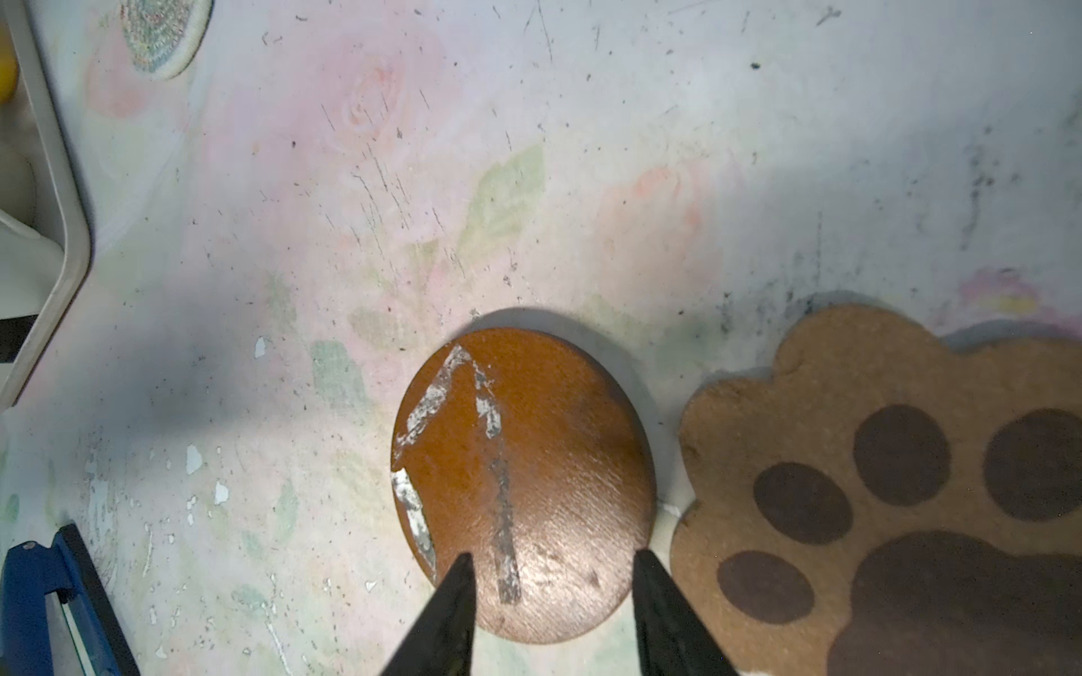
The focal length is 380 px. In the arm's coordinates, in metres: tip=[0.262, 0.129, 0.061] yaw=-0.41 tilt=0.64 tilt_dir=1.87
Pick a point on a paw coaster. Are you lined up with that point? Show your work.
Paw coaster: pixel (878, 486)
Going straight down, the gripper lands at: (597, 512)
Error right in the picture ≈ 0.078 m
Error up in the picture ≈ 0.017 m
Picture right, in the arm's axes = (cos(yaw), sin(yaw)) = (cos(-0.41), sin(-0.41)) = (0.917, -0.399)
Picture up, in the arm's axes = (-sin(yaw), cos(yaw)) = (0.399, 0.917)
Move = error right · picture right + error up · picture up = 0.078 · (0.917, -0.399) + 0.017 · (0.399, 0.917) = (0.078, -0.016) m
Goal = tip + move = (0.262, 0.129) + (0.078, -0.016) = (0.340, 0.113) m
Distance to move = √(0.078² + (-0.016)²) = 0.080 m
Lined up (within 0.02 m)? 0.080 ≥ 0.02, so no
